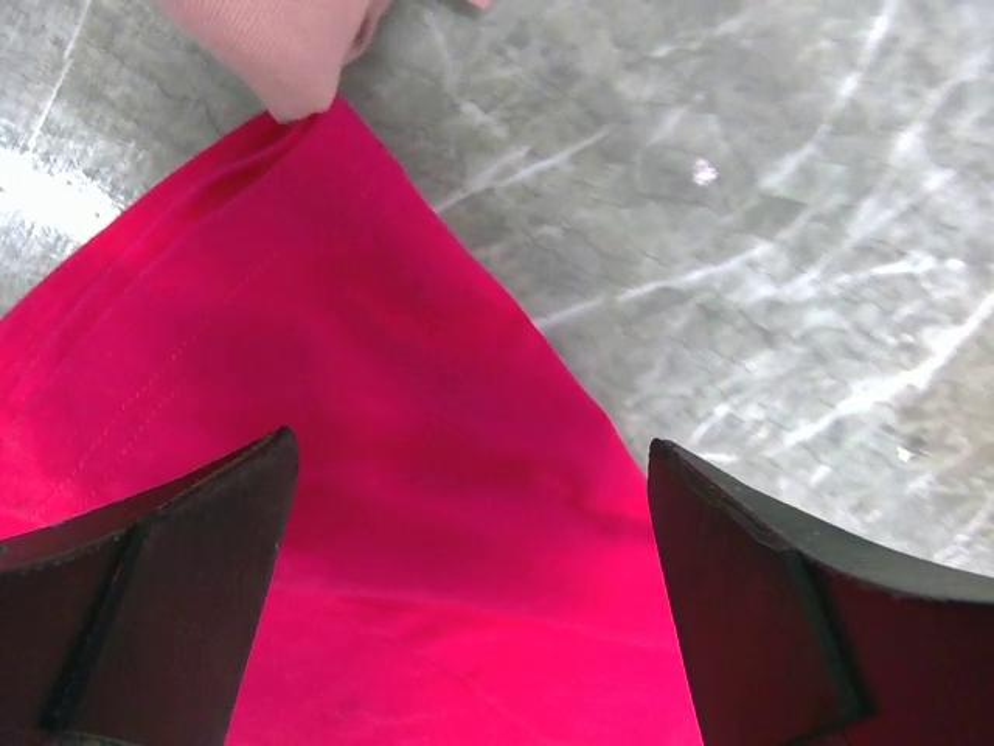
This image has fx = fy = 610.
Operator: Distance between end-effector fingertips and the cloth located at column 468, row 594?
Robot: Approximately 8.7 centimetres
